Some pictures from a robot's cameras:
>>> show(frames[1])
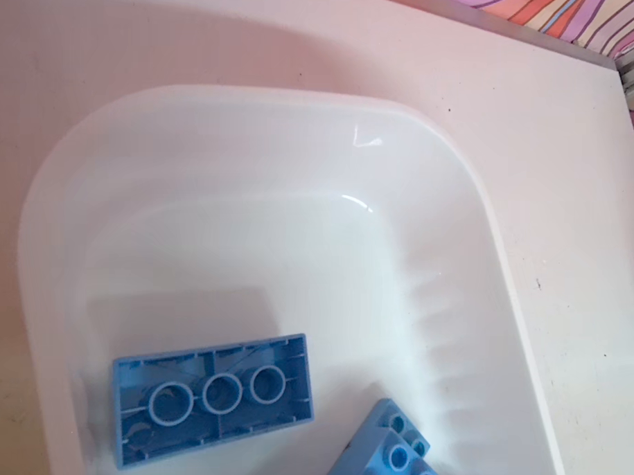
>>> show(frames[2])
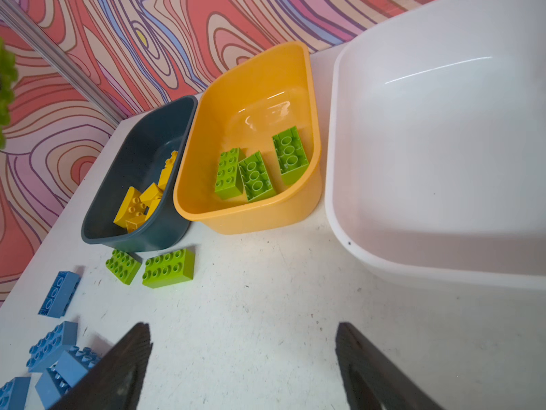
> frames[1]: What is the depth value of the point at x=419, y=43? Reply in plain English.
The camera is separated from the point at x=419, y=43 by 30.1 centimetres.
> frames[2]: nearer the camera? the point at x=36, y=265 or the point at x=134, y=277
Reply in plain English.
Between the point at x=134, y=277 and the point at x=36, y=265, the nearer to the camera turns out to be the point at x=134, y=277.
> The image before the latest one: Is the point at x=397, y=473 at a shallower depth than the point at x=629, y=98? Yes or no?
Yes.
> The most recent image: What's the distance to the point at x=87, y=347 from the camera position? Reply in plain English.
The camera sees the point at x=87, y=347 at a depth of 25.8 centimetres.
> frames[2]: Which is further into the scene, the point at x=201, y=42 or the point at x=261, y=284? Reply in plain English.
Of the point at x=201, y=42 and the point at x=261, y=284, the one sitting further away is the point at x=201, y=42.
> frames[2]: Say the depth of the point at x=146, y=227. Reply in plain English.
The distance from the camera to the point at x=146, y=227 is 24.0 centimetres.
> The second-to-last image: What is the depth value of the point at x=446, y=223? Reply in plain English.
Looking through the camera, the point at x=446, y=223 is about 21.3 centimetres away.
